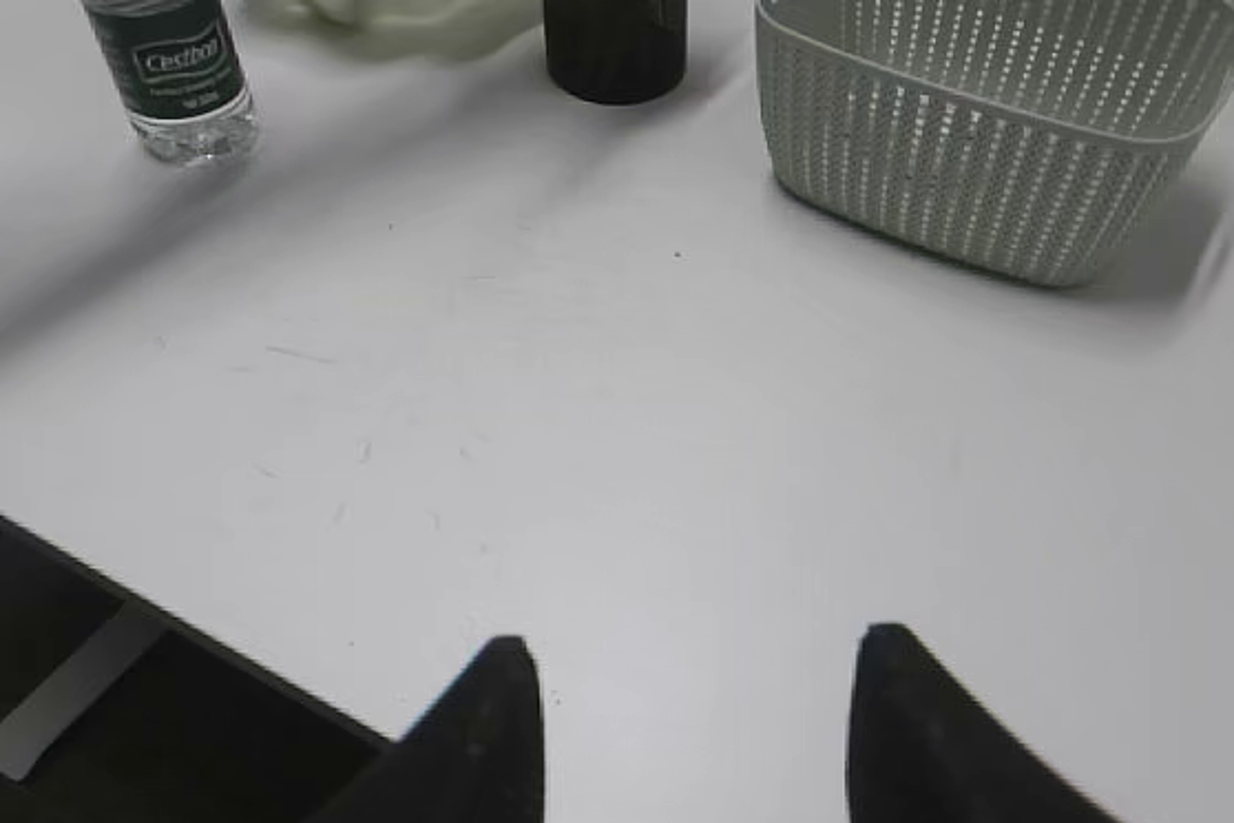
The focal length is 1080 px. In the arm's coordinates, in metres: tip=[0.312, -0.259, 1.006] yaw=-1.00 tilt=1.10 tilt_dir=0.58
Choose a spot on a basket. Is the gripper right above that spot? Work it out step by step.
Basket: at (1005, 133)
Going straight down, the gripper lands: below the image
Gap right in the image ≈ 0.130 m
Gap up in the image ≈ 0.345 m
Image right, in the arm's axes = (cos(yaw), sin(yaw)) = (cos(-1.00), sin(-1.00)) = (0.540, -0.841)
Image up, in the arm's axes = (-sin(yaw), cos(yaw)) = (0.841, 0.540)
Move = gap right × image right + gap up × image up = 0.130 × (0.540, -0.841) + 0.345 × (0.841, 0.540) = (0.360, 0.077) m
Goal = tip + move = (0.312, -0.259) + (0.360, 0.077) = (0.672, -0.182) m
Distance to move = √(0.360² + 0.077²) = 0.368 m
Lined up (within 0.02 m)? 0.368 ≥ 0.02, so no
